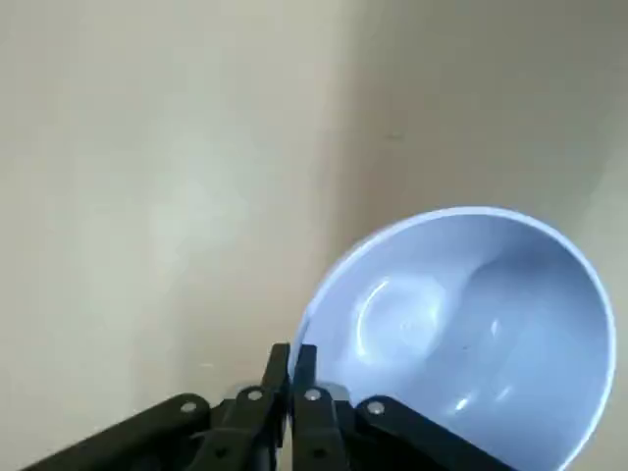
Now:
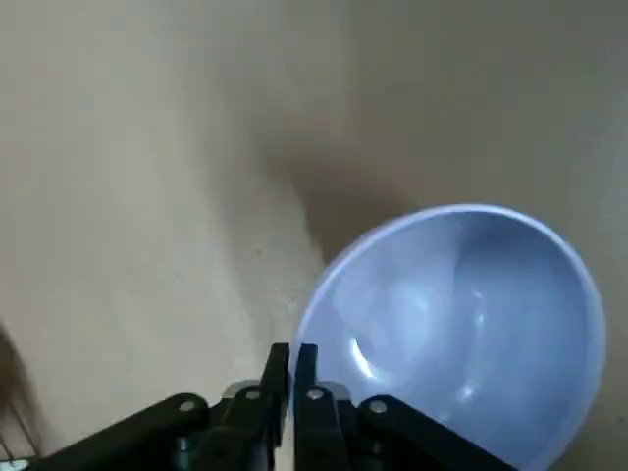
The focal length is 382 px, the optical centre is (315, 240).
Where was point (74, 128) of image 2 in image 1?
out of view
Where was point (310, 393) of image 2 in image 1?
on the gripper
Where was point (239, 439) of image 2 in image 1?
on the gripper
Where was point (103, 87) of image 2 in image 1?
out of view
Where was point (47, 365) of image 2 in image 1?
out of view
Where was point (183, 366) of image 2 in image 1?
out of view
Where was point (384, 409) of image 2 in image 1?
on the gripper
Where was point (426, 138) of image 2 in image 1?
[139, 125]
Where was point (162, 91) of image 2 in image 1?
out of view
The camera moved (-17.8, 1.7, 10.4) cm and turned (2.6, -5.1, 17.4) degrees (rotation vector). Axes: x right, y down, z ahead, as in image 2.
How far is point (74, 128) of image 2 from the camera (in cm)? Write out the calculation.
Match in image 1: out of view, so can't triangulate
Depth ≈ 20.0 cm
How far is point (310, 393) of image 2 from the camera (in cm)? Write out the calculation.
Match in image 1: it moves with the camera, so can't triangulate
Depth ≈ 10.9 cm
